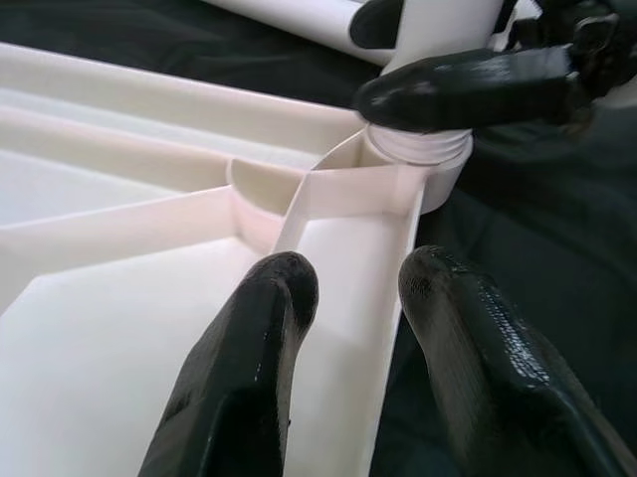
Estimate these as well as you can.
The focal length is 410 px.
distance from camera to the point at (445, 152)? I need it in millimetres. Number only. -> 179
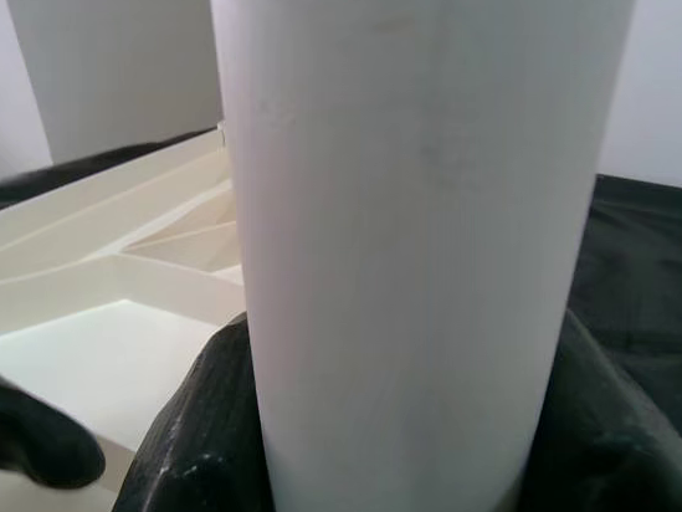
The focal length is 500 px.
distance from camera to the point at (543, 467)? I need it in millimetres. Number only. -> 60
